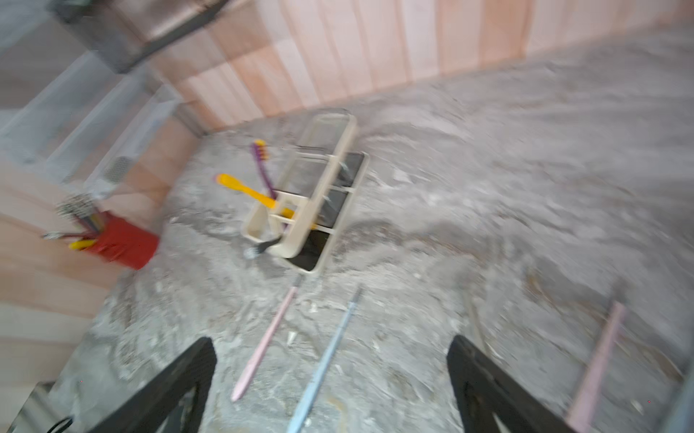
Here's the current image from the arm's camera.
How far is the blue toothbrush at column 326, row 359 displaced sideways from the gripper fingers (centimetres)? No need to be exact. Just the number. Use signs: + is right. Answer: -1
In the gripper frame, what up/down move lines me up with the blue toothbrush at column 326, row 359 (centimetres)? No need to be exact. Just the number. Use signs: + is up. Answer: -22
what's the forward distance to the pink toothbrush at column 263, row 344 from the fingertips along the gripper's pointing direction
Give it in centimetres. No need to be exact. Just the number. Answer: 19
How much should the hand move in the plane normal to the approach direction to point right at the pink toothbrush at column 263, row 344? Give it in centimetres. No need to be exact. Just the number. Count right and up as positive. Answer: -11, -25
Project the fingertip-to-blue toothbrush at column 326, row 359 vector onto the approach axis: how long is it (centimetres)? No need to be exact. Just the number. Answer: 15
